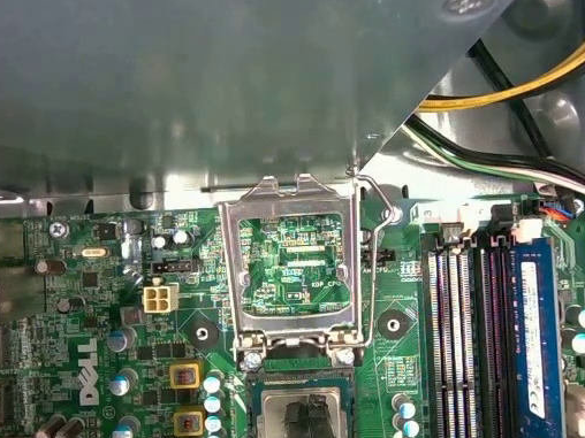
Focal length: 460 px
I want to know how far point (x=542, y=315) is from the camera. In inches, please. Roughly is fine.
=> 6 in.
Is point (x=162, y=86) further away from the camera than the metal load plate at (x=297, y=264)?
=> No.
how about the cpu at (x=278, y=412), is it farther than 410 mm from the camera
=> No.
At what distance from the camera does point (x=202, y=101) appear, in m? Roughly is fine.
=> 0.08 m.
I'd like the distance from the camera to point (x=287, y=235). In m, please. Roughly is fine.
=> 0.18 m.
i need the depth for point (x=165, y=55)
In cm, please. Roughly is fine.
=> 6 cm.
